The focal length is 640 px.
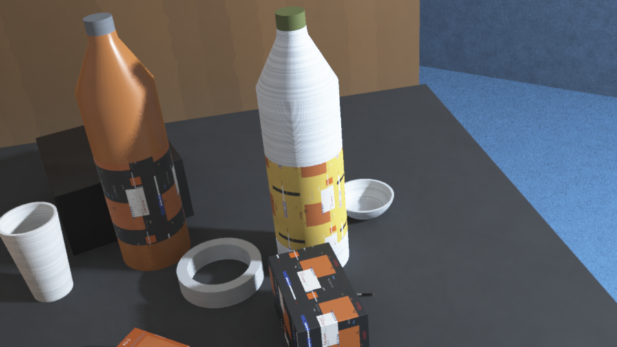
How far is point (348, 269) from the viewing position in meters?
0.774

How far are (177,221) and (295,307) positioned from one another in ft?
0.797

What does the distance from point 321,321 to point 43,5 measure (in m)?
0.808

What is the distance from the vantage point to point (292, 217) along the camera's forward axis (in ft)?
2.373

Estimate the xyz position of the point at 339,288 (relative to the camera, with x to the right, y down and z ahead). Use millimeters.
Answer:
(30, 114, 636)

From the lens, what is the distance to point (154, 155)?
736 millimetres

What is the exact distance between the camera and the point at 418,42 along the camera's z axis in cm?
125.6

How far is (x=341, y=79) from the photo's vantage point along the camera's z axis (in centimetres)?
126.7

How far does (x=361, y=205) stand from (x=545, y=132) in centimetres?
216.5

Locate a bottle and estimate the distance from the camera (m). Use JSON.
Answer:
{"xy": [302, 140], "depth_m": 0.669}

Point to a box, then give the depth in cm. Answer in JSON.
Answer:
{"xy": [317, 299], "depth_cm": 62.4}

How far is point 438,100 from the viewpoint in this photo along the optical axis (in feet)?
3.779

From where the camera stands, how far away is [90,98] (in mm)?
686

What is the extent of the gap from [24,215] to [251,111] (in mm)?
504

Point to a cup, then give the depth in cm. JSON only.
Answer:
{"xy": [38, 249], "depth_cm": 72.2}

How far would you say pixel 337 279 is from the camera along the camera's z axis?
64.7cm

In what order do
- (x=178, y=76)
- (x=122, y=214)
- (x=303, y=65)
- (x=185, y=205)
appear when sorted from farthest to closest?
(x=178, y=76), (x=185, y=205), (x=122, y=214), (x=303, y=65)

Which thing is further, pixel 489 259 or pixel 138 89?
pixel 489 259

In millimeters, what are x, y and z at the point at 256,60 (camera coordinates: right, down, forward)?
(-99, -215, 1216)

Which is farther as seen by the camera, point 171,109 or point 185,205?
point 171,109
